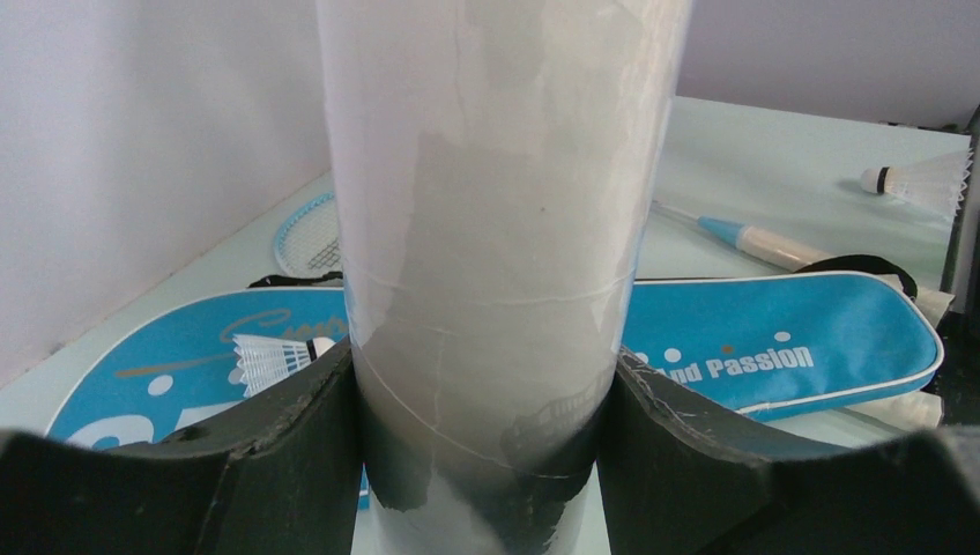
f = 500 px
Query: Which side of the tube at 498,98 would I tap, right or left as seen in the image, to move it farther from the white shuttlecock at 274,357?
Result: left
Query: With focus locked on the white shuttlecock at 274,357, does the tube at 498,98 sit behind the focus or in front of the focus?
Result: in front of the focus
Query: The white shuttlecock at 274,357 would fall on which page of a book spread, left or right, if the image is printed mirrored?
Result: right
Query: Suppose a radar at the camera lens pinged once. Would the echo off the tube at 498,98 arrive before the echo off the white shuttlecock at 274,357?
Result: yes
